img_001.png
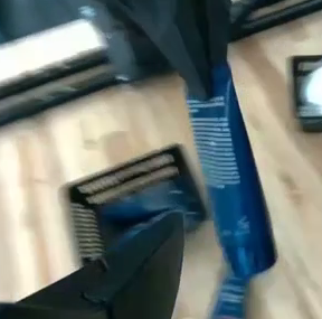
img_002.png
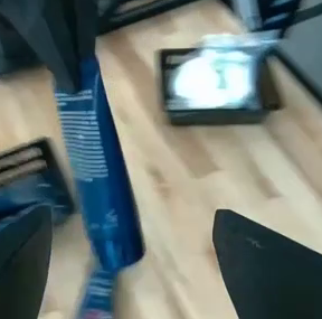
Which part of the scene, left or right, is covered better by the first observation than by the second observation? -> Left
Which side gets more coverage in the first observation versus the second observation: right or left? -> Left
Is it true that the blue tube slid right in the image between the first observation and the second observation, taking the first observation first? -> No
